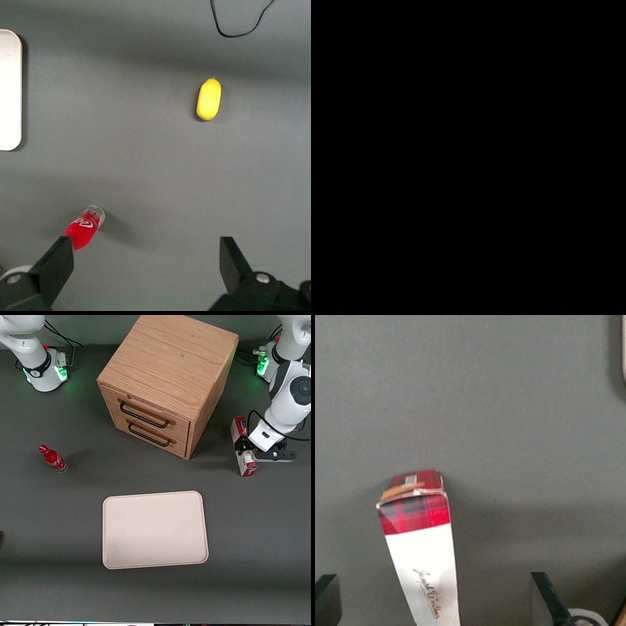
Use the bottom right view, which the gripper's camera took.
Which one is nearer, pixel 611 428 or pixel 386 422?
pixel 386 422

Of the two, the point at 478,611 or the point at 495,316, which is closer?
the point at 495,316

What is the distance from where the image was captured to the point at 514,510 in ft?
0.97

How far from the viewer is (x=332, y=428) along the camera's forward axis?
267 mm

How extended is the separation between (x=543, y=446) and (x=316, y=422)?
19.3 cm

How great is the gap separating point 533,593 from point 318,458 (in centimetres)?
21.1

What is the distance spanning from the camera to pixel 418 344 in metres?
0.27

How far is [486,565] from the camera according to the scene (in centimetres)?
29.8

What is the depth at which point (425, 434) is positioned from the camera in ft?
0.91

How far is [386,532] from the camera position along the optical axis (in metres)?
0.18

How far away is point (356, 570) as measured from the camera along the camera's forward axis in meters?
0.28

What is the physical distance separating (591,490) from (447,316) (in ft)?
0.64

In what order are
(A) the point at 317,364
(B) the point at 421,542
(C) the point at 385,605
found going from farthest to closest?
(C) the point at 385,605 → (A) the point at 317,364 → (B) the point at 421,542

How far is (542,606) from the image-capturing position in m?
0.12

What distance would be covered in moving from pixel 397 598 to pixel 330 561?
68 millimetres

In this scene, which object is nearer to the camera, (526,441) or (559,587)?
(526,441)

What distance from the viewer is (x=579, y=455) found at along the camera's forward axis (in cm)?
29.5

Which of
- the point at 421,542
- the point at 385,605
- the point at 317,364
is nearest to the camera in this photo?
the point at 421,542

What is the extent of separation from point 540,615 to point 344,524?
0.20 meters

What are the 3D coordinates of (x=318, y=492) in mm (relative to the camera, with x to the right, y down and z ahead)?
(-129, 19, 272)

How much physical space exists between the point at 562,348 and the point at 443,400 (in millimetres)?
111

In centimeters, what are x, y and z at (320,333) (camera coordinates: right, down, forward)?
(-12.0, -11.0, 25.6)

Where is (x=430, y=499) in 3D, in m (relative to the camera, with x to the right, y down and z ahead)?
(-0.023, 0.017, 0.184)
